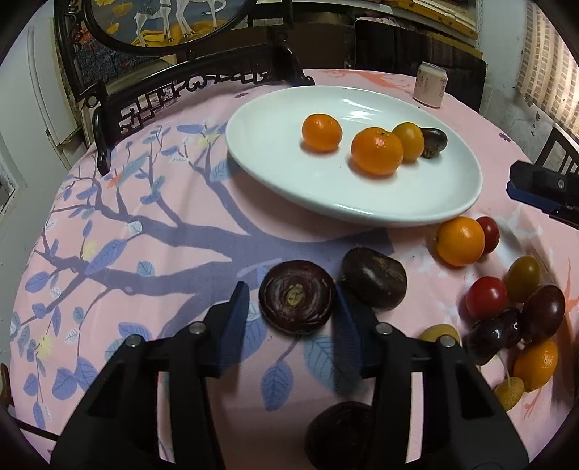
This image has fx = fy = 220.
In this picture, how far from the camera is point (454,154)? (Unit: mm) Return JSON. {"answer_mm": 189}
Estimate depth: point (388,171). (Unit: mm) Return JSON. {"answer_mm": 168}
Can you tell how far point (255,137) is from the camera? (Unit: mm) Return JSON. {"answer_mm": 208}
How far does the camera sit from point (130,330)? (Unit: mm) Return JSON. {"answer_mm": 109}
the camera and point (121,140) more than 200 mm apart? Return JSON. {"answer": true}
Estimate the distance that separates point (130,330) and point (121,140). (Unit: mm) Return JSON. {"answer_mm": 337}
